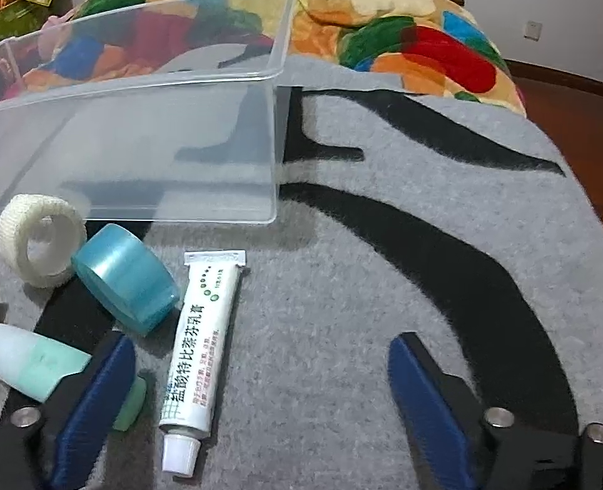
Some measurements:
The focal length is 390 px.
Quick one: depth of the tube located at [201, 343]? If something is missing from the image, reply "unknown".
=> approx. 11.6 cm
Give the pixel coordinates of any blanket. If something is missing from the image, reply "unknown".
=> [392, 275]
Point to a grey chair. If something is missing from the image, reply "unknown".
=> unknown
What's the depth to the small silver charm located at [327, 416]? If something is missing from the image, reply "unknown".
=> unknown
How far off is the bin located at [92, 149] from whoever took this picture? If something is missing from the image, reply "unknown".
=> approx. 13.9 cm
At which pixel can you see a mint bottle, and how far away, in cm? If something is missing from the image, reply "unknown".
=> [36, 365], 10.6 cm
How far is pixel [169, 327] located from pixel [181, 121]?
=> approx. 7.5 cm
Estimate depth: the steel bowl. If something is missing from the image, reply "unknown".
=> unknown
